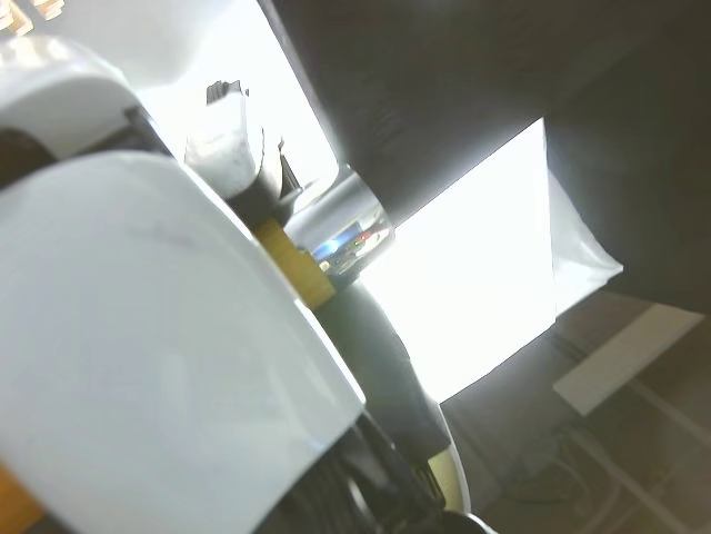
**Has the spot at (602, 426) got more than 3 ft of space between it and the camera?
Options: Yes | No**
Yes

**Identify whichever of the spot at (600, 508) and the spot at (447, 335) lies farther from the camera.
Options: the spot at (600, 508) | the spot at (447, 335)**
the spot at (600, 508)

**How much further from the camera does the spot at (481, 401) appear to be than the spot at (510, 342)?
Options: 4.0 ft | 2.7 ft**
4.0 ft

